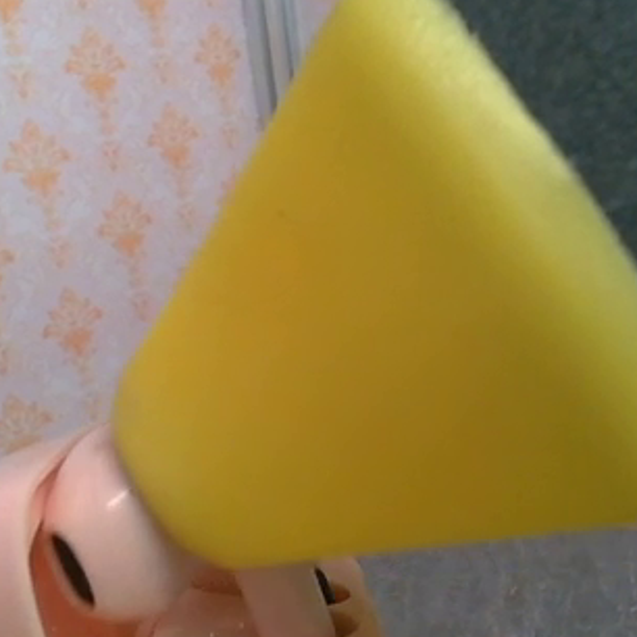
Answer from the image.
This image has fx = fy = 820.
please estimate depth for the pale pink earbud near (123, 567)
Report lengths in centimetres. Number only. 6.0
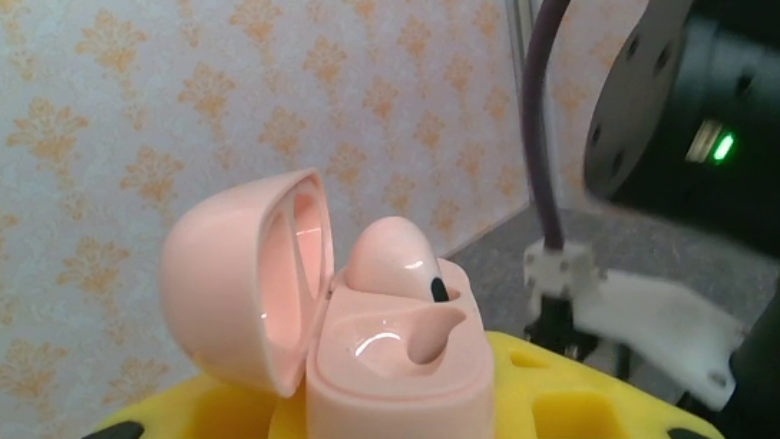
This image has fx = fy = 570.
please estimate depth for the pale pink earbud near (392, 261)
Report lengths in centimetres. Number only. 7.7
